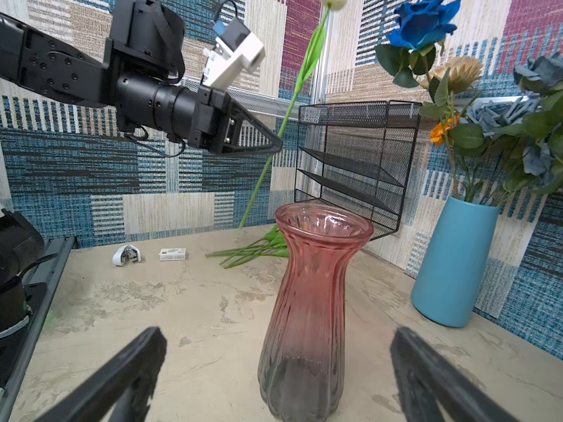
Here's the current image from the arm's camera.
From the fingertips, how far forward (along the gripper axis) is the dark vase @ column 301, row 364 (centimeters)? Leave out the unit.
9
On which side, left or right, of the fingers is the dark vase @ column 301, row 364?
right
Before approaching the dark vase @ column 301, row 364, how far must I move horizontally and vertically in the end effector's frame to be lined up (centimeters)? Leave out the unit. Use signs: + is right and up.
(3, -16)
